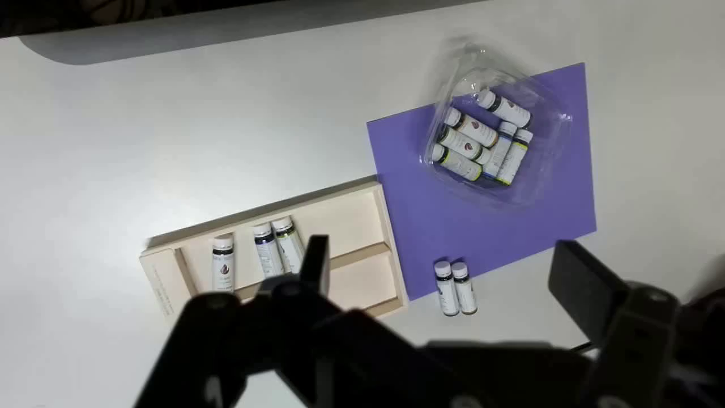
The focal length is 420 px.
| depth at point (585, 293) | 0.135 m |
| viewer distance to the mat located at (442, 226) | 0.578 m |
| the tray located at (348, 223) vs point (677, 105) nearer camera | the tray located at (348, 223) |
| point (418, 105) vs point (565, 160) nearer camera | point (418, 105) |
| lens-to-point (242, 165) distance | 0.481 m |
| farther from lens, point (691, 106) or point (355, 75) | point (691, 106) |
